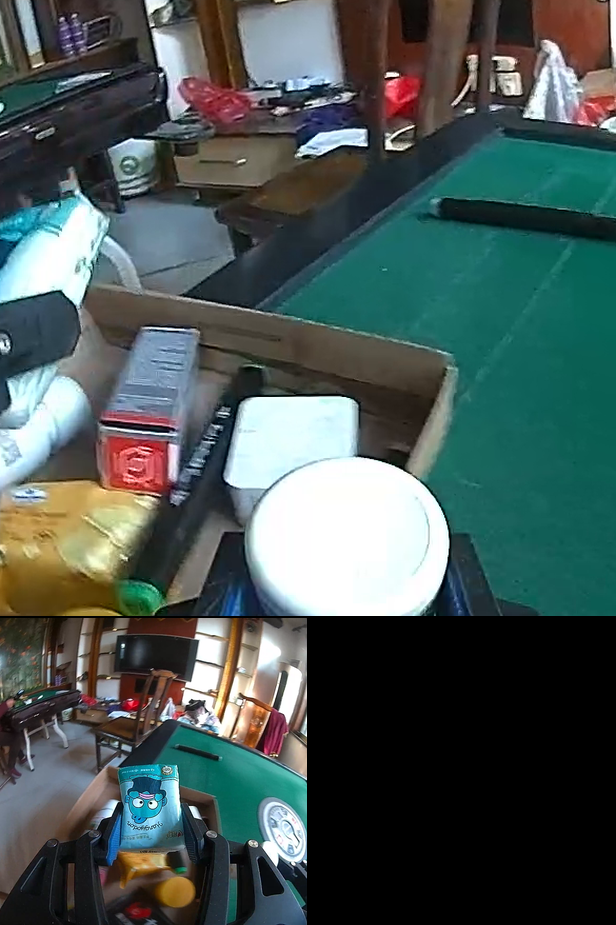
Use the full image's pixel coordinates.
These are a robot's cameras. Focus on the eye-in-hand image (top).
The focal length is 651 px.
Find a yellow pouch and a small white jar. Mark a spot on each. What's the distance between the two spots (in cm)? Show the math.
Yellow pouch: pixel (70, 541), depth: about 19.5 cm
Small white jar: pixel (346, 576), depth: about 10.0 cm
Offset in the image plane: about 9.3 cm
Depth offset = 19.5 - 10.0 = 9.5 cm
Straight-line distance = sqrt(offset in the image plane^2 + depth offset^2) = sqrt(9.3^2 + 9.5^2) = 13.3 cm
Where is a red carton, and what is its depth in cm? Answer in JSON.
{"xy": [147, 427], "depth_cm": 21.6}
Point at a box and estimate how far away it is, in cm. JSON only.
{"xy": [355, 355], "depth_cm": 26.8}
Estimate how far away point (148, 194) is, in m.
2.86
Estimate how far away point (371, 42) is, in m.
0.84
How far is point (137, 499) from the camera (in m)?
0.22
